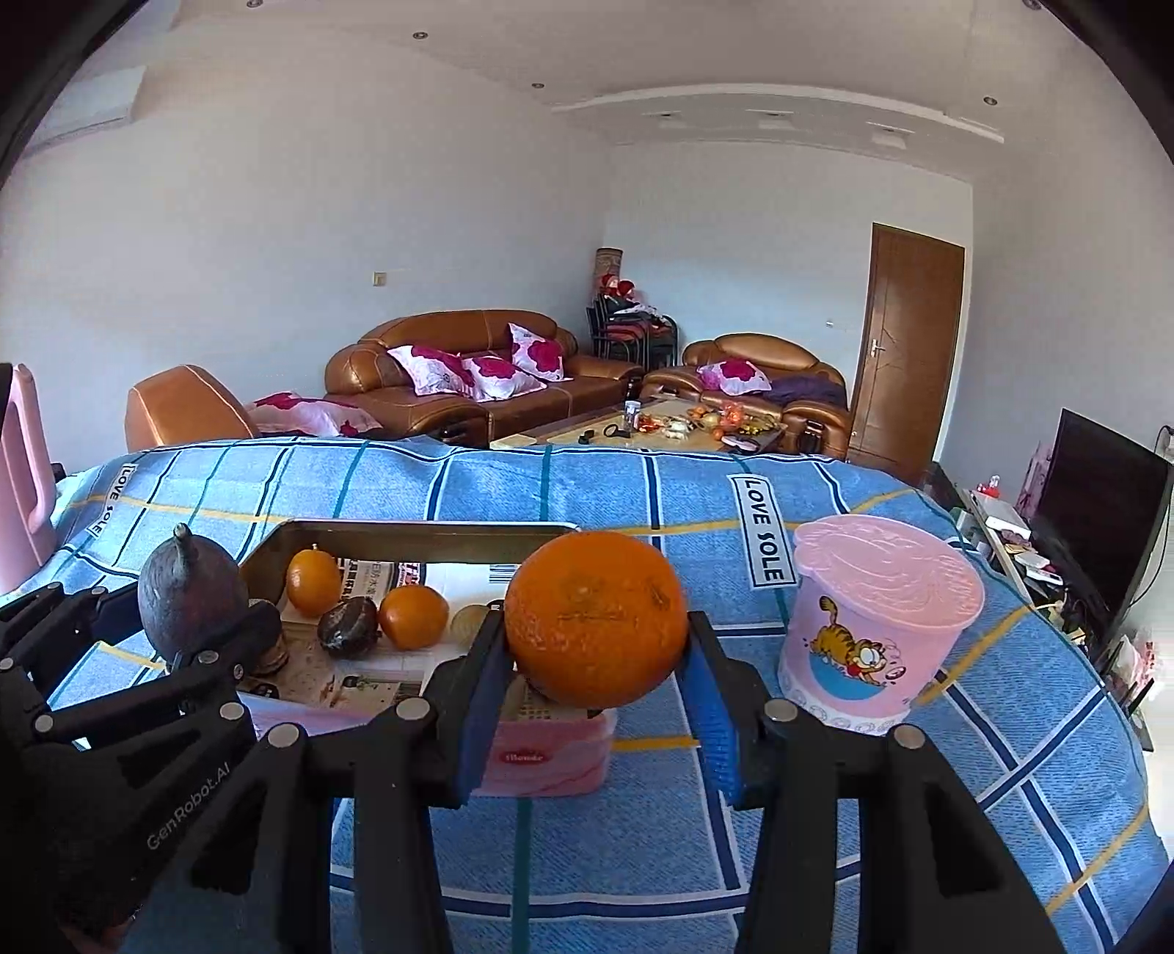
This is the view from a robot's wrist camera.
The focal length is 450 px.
[request] how wide the large orange @ (596,624) is? Tell me briefly.
[reply] 4 centimeters or so.
[request] Give the 3D distance separating the blue checked cloth @ (646,862) and the large orange @ (596,624). Tell me briefly.
[reply] Roughly 11 centimeters in a straight line.
[request] Which is the far one, the blue checked cloth or the large orange @ (596,624)? Tell me briefly.
[reply] It would be the blue checked cloth.
[request] Estimate the camera's range to the pink cup @ (886,597). Tell me briefly.
[reply] It's 16 centimeters away.
